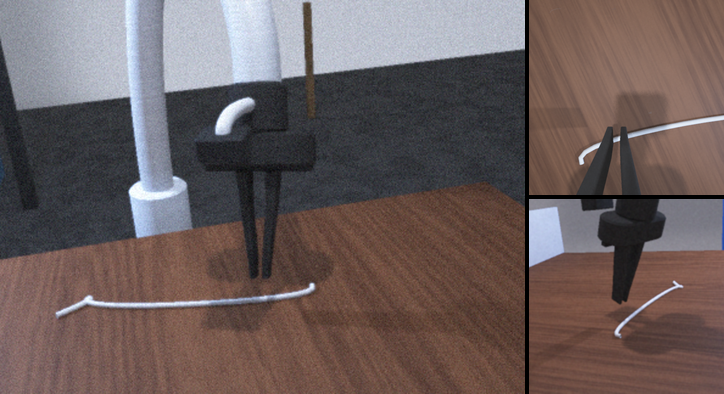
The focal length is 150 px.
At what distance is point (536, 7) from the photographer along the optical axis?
0.627 feet

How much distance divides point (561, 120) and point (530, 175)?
0.084 metres

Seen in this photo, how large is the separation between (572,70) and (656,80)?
109 mm

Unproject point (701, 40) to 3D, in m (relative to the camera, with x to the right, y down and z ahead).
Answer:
(0.095, -0.071, 0.188)

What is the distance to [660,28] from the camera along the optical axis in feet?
0.619

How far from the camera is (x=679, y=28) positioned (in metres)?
0.188

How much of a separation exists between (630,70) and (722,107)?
125mm

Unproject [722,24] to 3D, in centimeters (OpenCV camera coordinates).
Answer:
(12.0, -9.1, 18.7)

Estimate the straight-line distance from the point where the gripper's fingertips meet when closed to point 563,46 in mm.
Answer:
132

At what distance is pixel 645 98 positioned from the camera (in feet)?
0.628

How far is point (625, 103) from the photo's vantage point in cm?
19.2

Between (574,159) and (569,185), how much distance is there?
0.114ft

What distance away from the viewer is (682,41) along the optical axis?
0.189 meters

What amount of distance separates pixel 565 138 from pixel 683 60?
18.1 cm

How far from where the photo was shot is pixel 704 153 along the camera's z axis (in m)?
0.192

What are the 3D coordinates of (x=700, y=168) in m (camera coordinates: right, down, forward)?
(0.095, 0.091, 0.193)

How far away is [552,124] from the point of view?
195 mm

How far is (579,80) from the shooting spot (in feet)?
0.631

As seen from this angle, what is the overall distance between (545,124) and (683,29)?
21.4 cm
